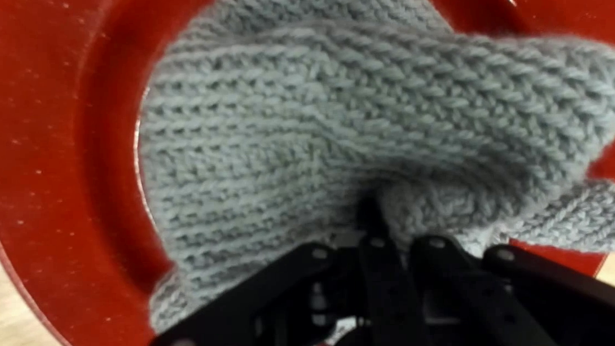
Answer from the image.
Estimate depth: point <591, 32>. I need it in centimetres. 17.1 cm or so.
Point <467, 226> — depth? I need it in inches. Its depth is about 5.4 in.
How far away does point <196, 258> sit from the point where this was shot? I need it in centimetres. Looks like 15.2 cm.
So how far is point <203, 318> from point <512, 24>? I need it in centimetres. I get 16.6 cm.
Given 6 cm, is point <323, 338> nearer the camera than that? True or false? False
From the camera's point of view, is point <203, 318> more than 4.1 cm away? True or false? True
